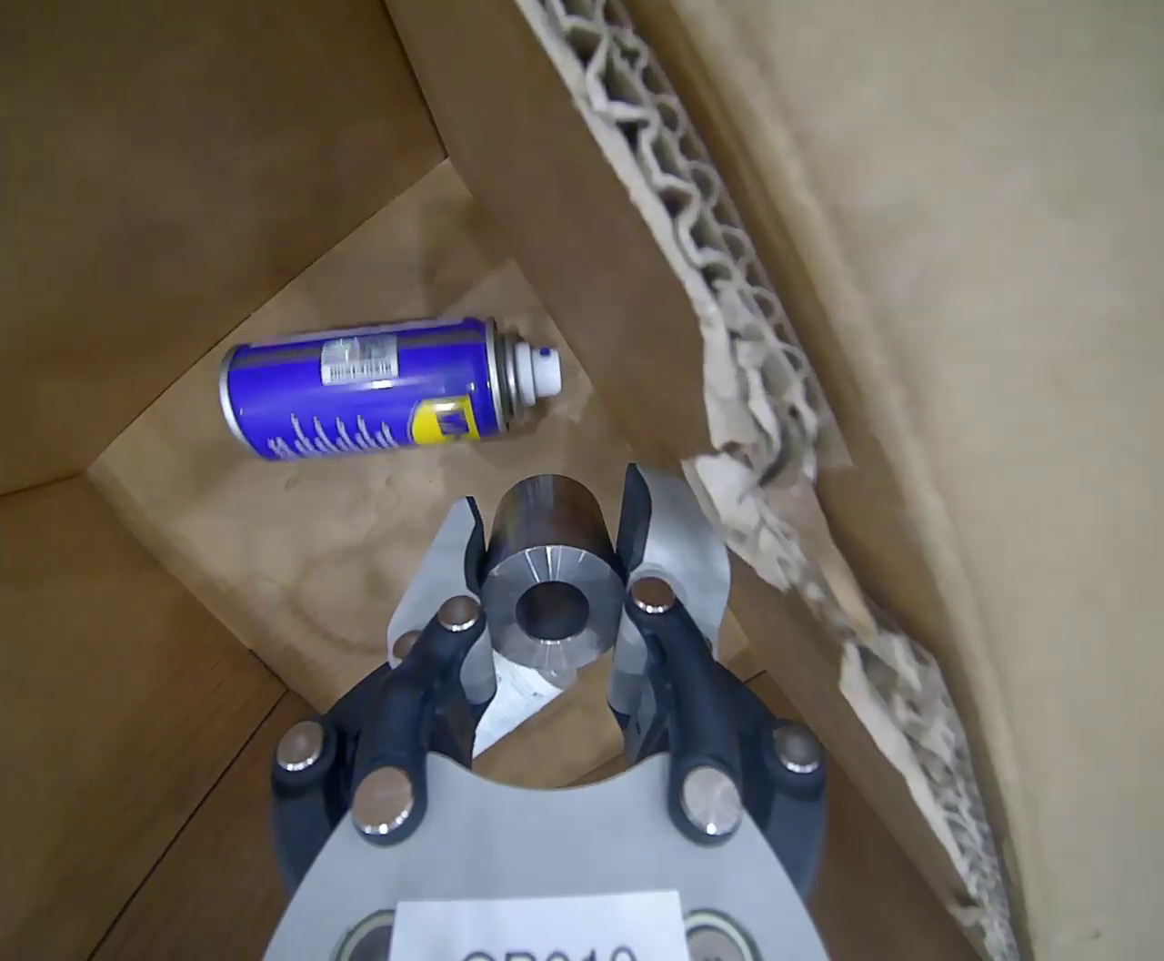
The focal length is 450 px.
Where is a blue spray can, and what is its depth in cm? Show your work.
Location: (410, 381)
Edges: (222, 406), (559, 366)
Span in the image = sqrt((559 - 222)**2 + (406 - 366)**2) = 339 px
Physical span ~ 11.8 cm
Depth = focal length * physical span / span in the image = 450 * 11.8 / 339 = 15.7 cm
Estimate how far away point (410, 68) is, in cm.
11.6
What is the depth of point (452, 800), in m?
0.060
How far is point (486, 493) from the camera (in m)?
0.206
